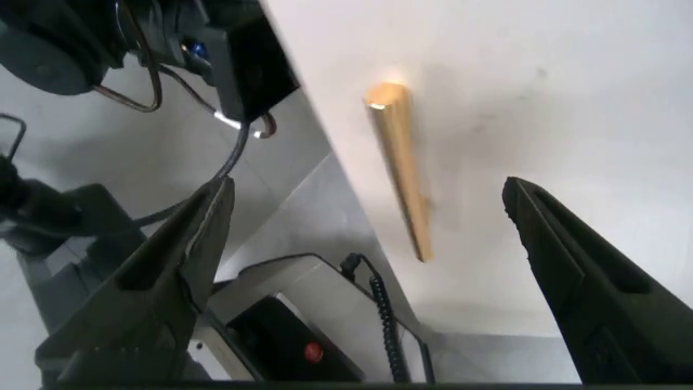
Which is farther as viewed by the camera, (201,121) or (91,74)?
(201,121)

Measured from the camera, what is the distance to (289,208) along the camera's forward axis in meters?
0.961

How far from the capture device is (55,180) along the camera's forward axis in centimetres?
58.8

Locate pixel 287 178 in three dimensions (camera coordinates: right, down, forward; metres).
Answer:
(-0.153, -0.044, 0.954)

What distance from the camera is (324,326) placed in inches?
30.64

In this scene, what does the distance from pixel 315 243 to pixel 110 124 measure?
498 mm

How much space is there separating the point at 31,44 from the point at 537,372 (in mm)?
793

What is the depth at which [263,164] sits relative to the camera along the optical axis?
878 millimetres

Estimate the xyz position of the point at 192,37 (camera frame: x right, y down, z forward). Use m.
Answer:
(-0.088, -0.091, 0.205)

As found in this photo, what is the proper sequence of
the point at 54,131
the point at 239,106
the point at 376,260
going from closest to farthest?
the point at 239,106 → the point at 54,131 → the point at 376,260

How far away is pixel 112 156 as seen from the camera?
2.048ft

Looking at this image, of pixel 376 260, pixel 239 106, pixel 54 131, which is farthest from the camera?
pixel 376 260

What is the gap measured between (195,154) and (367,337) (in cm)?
52.2

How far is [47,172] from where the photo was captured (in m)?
0.572

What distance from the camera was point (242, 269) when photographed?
913 millimetres

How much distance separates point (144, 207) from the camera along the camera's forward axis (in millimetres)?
719

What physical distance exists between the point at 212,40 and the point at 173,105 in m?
0.539

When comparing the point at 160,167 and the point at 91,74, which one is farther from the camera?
the point at 160,167

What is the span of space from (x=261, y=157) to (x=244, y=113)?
681mm

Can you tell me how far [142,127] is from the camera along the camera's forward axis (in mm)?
633

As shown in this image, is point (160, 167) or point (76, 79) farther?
point (160, 167)

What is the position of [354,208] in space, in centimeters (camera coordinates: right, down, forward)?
(2.6, 3.5, 90.5)
